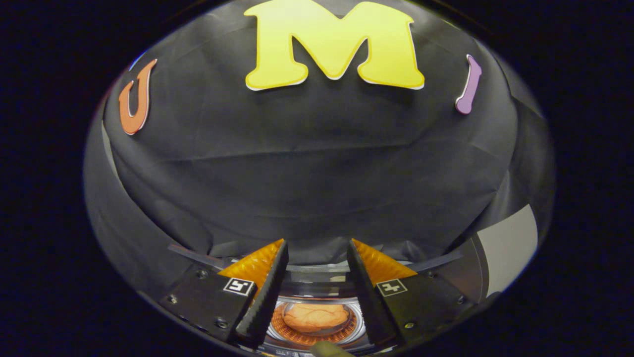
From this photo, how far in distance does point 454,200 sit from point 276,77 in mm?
935

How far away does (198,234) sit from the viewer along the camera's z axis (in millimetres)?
702

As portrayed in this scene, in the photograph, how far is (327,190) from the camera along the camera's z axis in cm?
50.1

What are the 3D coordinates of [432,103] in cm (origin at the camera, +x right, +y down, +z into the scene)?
(28.8, -23.0, 28.9)

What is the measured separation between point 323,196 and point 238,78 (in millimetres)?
456

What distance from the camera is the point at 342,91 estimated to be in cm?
27.8

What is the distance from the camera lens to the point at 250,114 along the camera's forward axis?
29.8 cm

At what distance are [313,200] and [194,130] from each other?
1.479 ft

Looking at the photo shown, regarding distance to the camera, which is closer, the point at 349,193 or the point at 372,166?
the point at 372,166

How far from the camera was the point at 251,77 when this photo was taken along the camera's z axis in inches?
9.07

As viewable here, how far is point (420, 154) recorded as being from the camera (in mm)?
422

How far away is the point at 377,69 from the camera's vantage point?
229 millimetres

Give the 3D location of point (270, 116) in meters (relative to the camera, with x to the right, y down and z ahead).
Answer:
(-0.110, -0.159, 0.308)

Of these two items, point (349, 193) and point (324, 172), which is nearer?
point (324, 172)

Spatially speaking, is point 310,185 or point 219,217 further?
point 219,217

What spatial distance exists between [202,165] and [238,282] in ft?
1.526

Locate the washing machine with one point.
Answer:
(317, 290)

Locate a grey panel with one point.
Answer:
[510, 248]

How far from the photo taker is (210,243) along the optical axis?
31.92 inches
